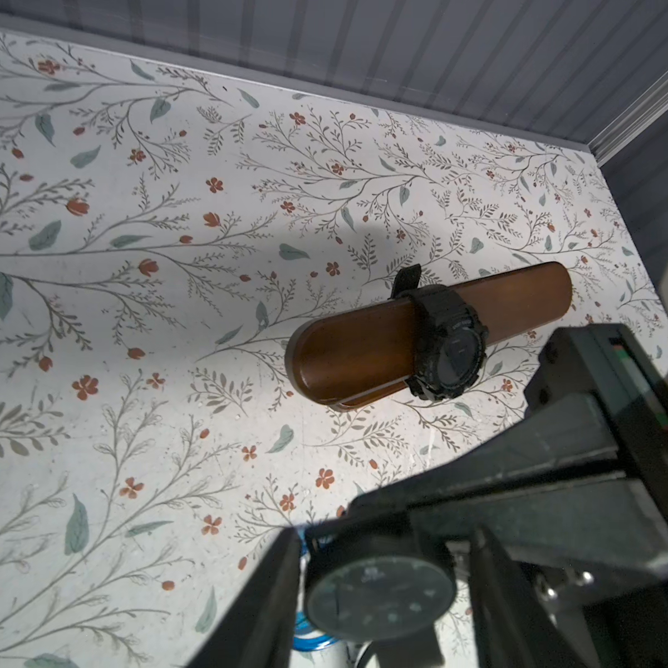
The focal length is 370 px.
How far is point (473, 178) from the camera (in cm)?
55.5
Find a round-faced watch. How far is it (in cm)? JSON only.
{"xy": [378, 596], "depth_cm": 9.0}
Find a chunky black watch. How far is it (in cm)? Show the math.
Location: (451, 353)
Endpoints: (434, 285), (454, 396)
Size in pixels = √((454 − 434)² + (396 − 285)²) = 113 px
Real size ≈ 6.6 cm
Distance = focal length × real size / size in pixels = 370 × 6.6 / 113 = 21.6 cm
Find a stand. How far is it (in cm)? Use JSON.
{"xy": [366, 353], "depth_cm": 20.8}
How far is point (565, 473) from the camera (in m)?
0.10
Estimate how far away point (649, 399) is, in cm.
11.1
